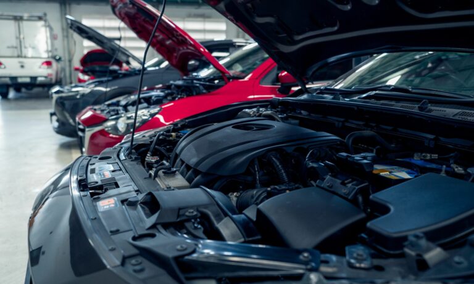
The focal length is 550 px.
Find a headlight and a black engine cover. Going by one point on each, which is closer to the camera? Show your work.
Headlight: pixel (128, 121), depth ≈ 348.9 cm
Black engine cover: pixel (244, 143), depth ≈ 222.2 cm
Compare the depths: 222.2 < 348.9
Closer: black engine cover
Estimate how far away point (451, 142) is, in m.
2.156
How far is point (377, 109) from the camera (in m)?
2.312
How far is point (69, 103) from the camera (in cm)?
478.5
